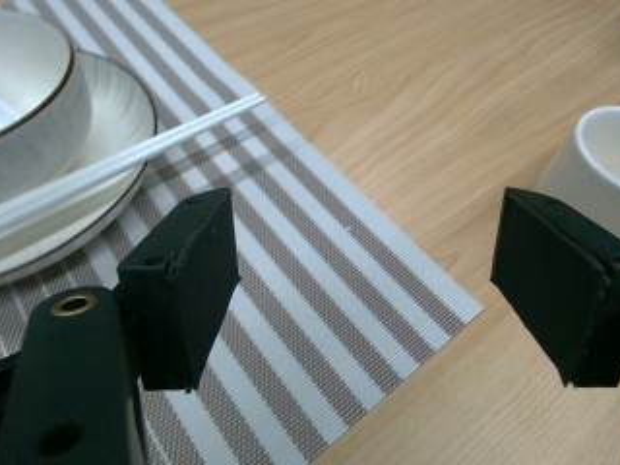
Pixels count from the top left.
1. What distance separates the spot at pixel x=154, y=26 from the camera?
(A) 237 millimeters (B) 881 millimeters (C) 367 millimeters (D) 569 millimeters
(C)
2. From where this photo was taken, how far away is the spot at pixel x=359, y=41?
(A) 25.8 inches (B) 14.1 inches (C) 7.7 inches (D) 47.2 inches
(B)
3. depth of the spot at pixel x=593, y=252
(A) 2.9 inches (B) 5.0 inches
(A)
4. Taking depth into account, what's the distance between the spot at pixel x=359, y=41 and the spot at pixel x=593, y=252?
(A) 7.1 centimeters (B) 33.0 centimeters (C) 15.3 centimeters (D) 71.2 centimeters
(B)
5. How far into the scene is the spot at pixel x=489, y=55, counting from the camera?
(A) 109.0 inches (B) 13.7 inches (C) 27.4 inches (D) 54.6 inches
(B)
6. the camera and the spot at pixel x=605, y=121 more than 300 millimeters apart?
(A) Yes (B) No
(B)
